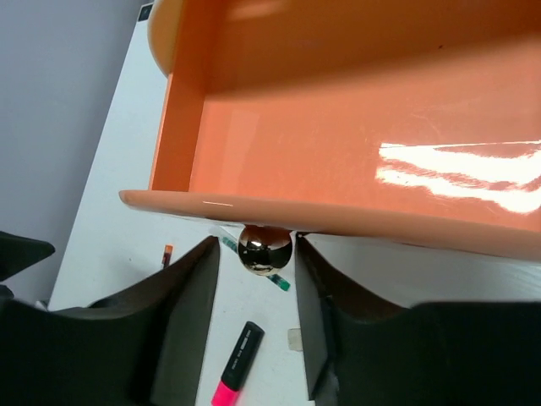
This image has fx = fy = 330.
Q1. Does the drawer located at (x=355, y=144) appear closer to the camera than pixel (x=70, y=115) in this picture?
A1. yes

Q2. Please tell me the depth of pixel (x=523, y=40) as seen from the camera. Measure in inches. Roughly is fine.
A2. about 5 in

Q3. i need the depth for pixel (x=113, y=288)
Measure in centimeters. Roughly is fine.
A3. about 57 cm

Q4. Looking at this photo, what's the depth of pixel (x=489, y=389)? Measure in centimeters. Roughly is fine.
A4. about 3 cm

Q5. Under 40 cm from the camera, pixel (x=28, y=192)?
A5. no

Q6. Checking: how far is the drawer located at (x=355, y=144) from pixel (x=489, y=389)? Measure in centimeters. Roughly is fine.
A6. about 13 cm

